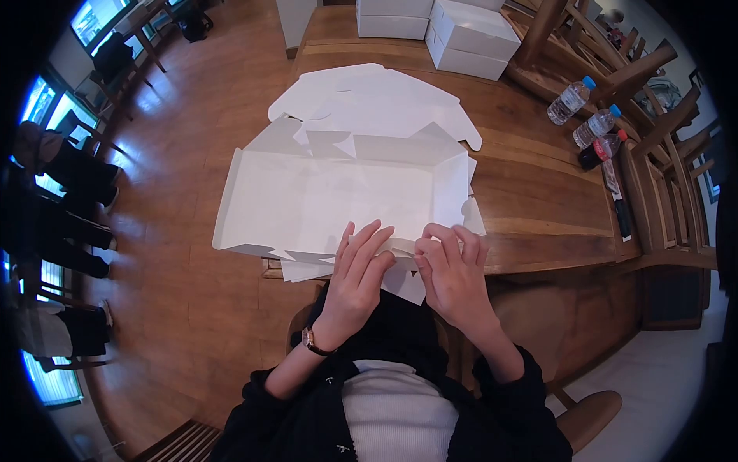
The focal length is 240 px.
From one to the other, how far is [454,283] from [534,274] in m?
0.799

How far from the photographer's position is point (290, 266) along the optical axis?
31.6cm

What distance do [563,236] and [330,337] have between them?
0.457 metres

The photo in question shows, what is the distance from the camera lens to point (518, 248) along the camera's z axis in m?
0.346

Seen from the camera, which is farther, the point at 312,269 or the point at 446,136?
the point at 312,269

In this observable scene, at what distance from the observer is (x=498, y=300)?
730mm

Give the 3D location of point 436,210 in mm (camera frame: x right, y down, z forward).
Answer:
(98, -29, 338)

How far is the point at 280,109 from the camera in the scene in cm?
37.7

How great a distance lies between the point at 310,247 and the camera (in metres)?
0.321

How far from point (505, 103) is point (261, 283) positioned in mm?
1139

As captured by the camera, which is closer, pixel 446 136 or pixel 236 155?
pixel 446 136

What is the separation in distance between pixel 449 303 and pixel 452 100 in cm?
38.0

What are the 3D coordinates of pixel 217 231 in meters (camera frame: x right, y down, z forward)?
(-0.216, -0.001, 0.293)

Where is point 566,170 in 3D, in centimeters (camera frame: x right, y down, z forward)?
(45.2, -14.0, 39.6)

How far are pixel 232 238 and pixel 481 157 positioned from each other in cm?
42.8

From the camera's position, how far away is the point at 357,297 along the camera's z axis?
0.809 feet

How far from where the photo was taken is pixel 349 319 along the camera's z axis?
0.262 metres

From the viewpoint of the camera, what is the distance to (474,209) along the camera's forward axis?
35.3 cm

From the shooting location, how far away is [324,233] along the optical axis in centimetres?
32.9

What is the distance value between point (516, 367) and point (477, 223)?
0.242m
